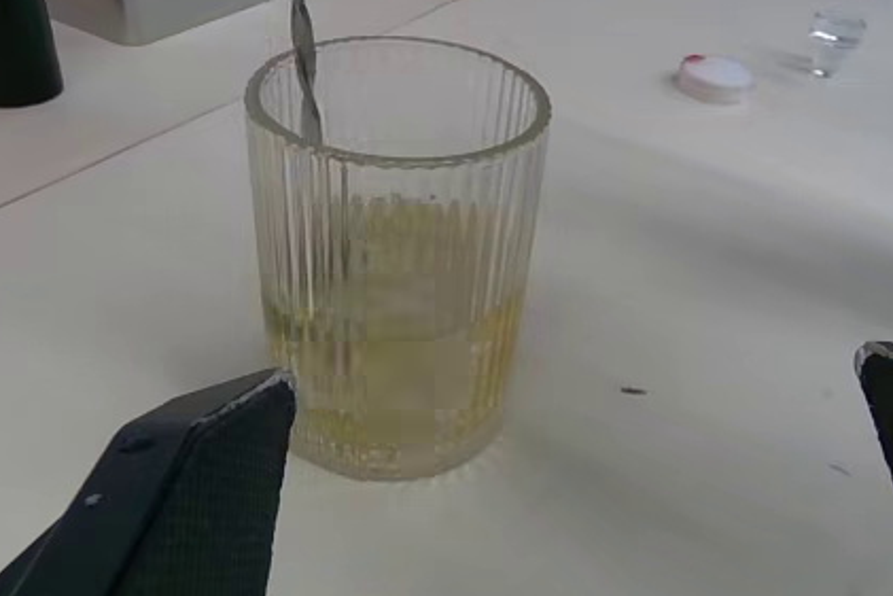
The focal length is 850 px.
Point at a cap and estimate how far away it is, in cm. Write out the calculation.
Location: (715, 77)
Opposite edges: (673, 79), (751, 79)
Size in pixels = 751 - 673 = 78 px
Real size ≈ 4.1 cm
Distance from the camera = focal length × real size / size in pixels = 850 × 4.1 / 78 = 44.7 cm
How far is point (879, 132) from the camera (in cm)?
43.1
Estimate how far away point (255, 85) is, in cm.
19.2
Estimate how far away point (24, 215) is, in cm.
30.7
